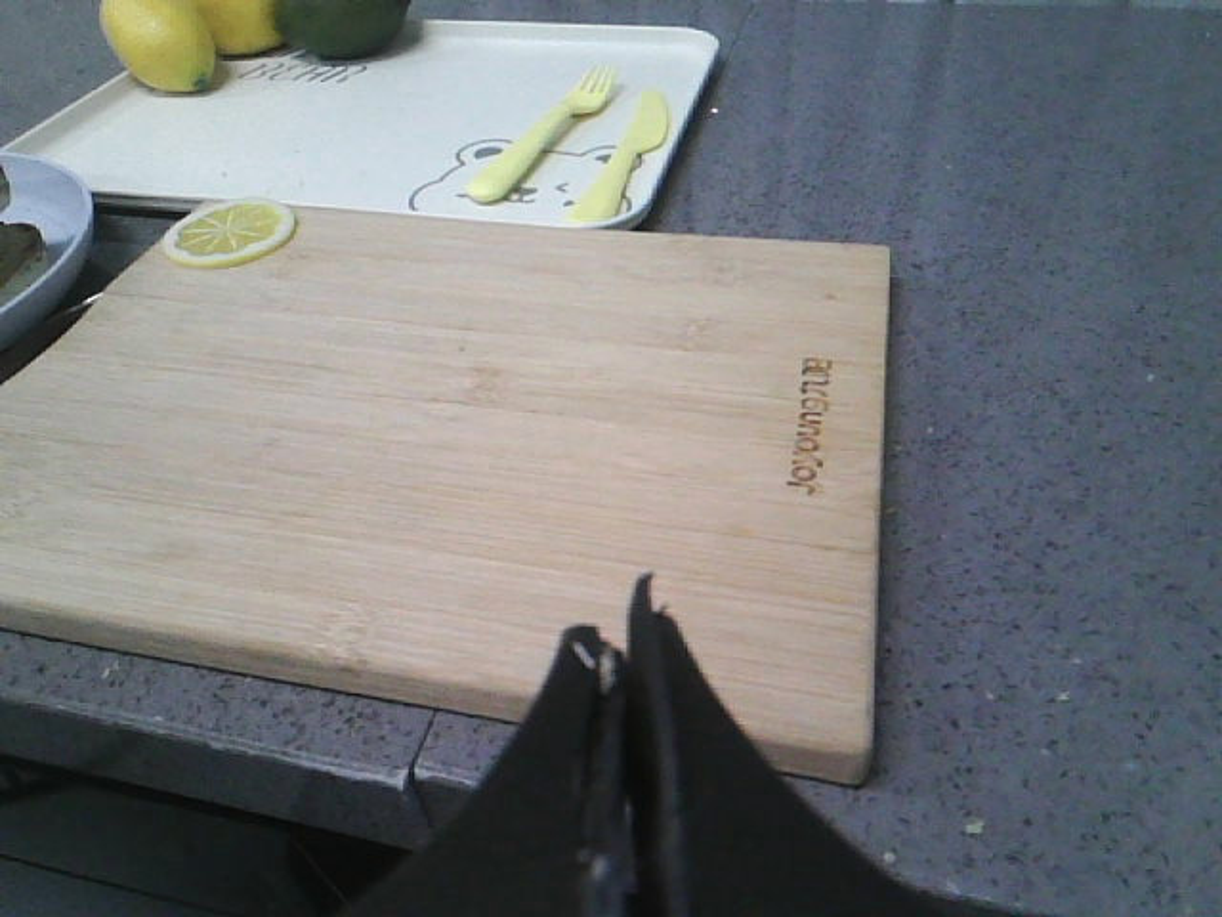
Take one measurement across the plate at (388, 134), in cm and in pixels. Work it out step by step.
True size ≈ 37.5 cm
Opposite edges: (63, 109), (683, 128)
Apparent size = √((683 - 63)² + (128 - 109)²) = 620 px
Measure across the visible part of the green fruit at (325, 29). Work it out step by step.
True size ≈ 8.0 cm
Opposite edges: (277, 29), (400, 29)
Apparent size = 400 - 277 = 123 px
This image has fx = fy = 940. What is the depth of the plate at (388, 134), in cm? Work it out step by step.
Depth = focal length · true size / apparent size = 940 · 37.5 / 620 = 56.9 cm
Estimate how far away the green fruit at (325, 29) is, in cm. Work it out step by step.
Depth = focal length · true size / apparent size = 940 · 8.0 / 123 = 61.1 cm
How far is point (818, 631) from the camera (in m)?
0.255
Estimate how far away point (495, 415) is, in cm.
32.9
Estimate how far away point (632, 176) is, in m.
0.485
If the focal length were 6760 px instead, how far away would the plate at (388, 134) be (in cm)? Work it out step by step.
Depth = focal length · true size / apparent size = 6760 · 37.5 / 620 = 408.9 cm
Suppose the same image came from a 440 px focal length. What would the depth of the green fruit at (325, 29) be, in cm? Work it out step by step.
Depth = focal length · true size / apparent size = 440 · 8.0 / 123 = 28.6 cm
